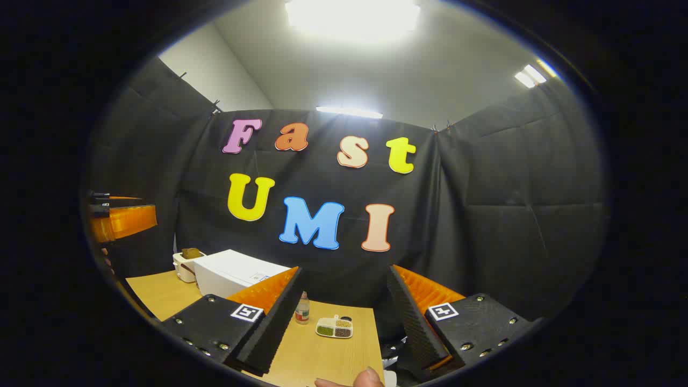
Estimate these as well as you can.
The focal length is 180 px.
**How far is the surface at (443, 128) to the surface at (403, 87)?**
60.3 inches

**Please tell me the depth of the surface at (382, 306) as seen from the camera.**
30.0 inches

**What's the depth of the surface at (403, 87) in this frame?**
78.0 inches

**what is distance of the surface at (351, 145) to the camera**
41.1 inches

